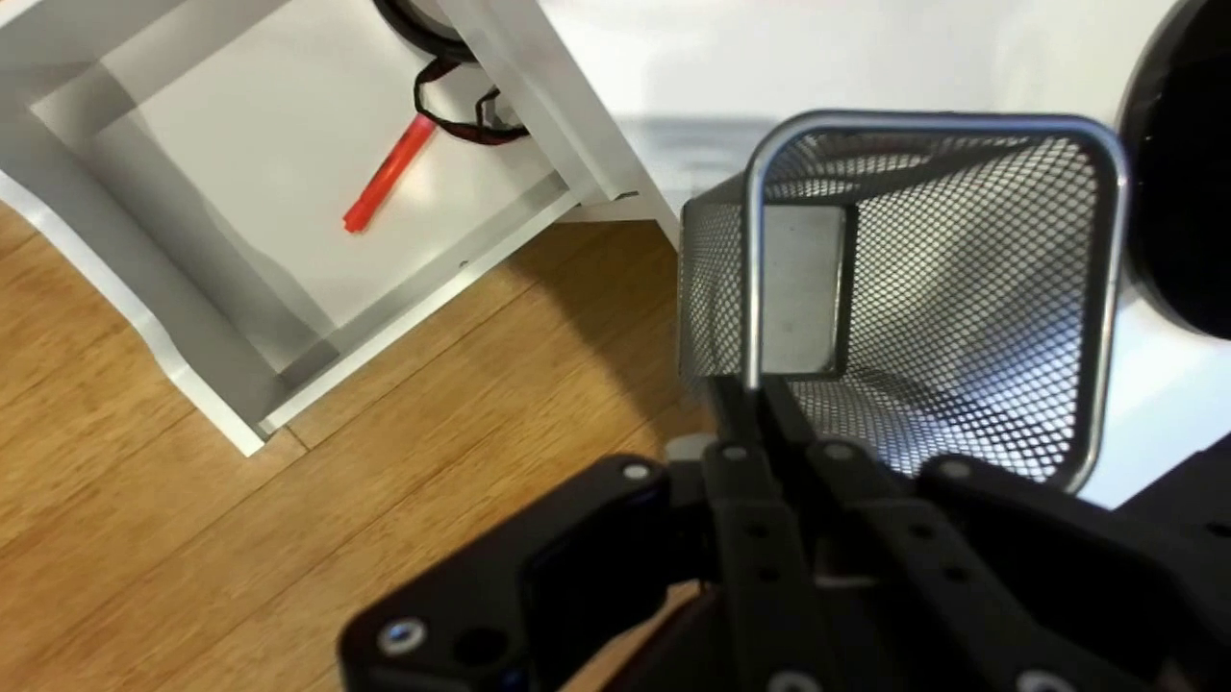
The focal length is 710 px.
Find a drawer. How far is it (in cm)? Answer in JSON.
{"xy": [207, 113], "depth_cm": 59.1}
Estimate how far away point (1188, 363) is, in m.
0.390
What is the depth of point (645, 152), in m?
0.293
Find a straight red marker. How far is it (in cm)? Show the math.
Location: (357, 219)
Edge pixels: (348, 230), (428, 119)
Apparent span = sqrt((428 - 348)^2 + (230 - 119)^2) = 137 px
True span: about 12.2 cm
Distance = focal length * true span / apparent span = 710 * 12.2 / 137 = 63.2 cm
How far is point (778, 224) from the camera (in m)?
0.257
